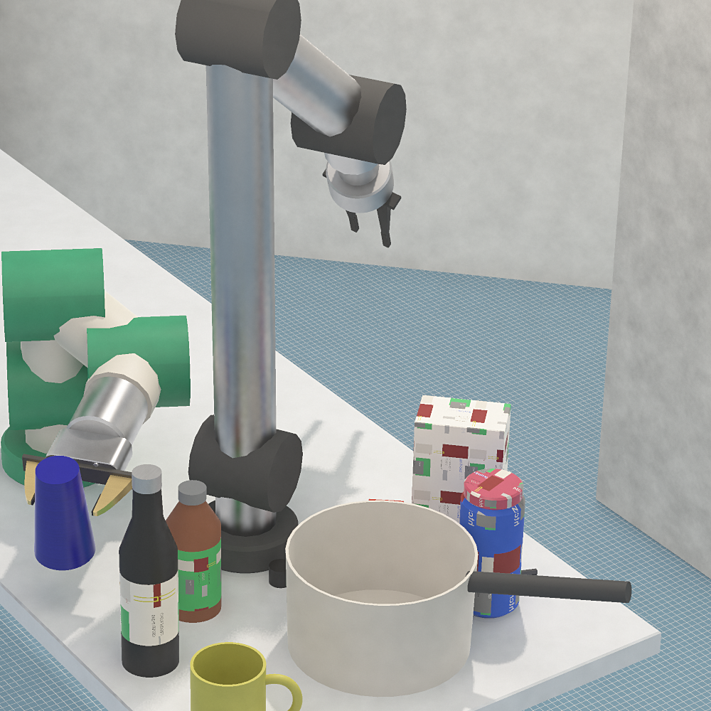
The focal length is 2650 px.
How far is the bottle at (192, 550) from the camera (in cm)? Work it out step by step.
Real size ~ 4.6 cm
Opposite edges: (178, 553), (220, 547)
Size in the image = sqrt((220 - 178)**2 + (553 - 547)**2) = 42 px
Distance = focal length * real size / size in the image = 2650 * 4.6 / 42 = 290.2 cm
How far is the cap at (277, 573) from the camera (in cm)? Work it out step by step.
Real size ~ 3.1 cm
Opposite edges: (277, 559), (277, 587)
Size in the image = 587 - 559 = 28 px
Distance = focal length * real size / size in the image = 2650 * 3.1 / 28 = 293.4 cm
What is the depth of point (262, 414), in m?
2.848
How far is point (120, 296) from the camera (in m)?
3.484
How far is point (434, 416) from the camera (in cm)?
289.2
